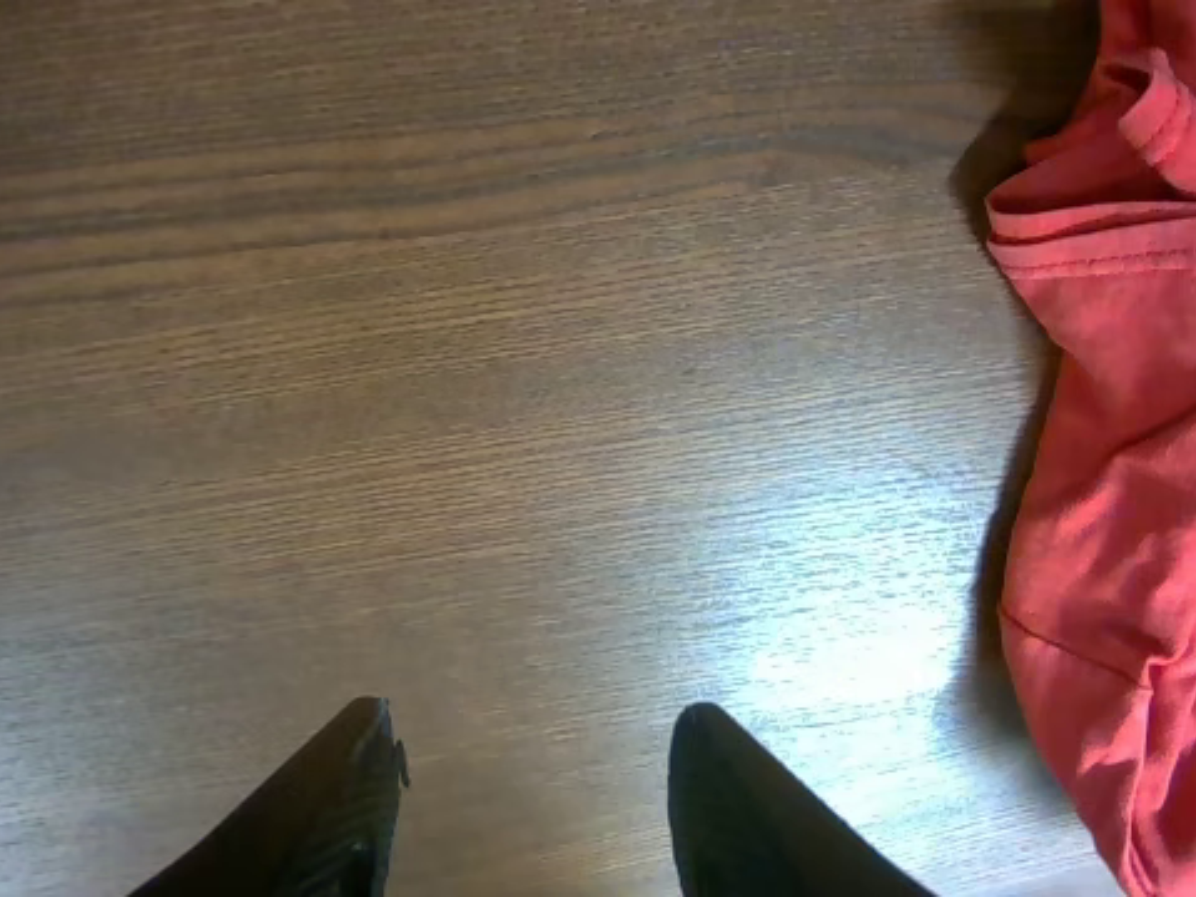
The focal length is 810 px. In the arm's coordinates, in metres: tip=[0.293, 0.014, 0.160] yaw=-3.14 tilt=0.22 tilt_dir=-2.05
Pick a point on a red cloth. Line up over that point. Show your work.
Red cloth: at (1187, 449)
Going straight down, the gripper lands at: (480, 430)
Gap right in the picture ≈ 0.207 m
Gap up in the picture ≈ 0.000 m
Picture right, in the arm's axes = (cos(yaw), sin(yaw)) = (cos(-3.14), sin(-3.14)) = (-1.000, -0.002)
Picture up, in the arm's axes = (-sin(yaw), cos(yaw)) = (0.002, -1.000)
Move = gap right × picture right + gap up × picture up = 0.207 × (-1.000, -0.002) + 0.000 × (0.002, -1.000) = (-0.207, 0.000) m
New position = tip + move = (0.293, 0.014) + (-0.207, 0.000) = (0.086, 0.014) m
Length of the move = √((-0.207)² + 0.000²) = 0.207 m
Lined up to begin with (within 0.02 m)? 0.207 ≥ 0.02, so no
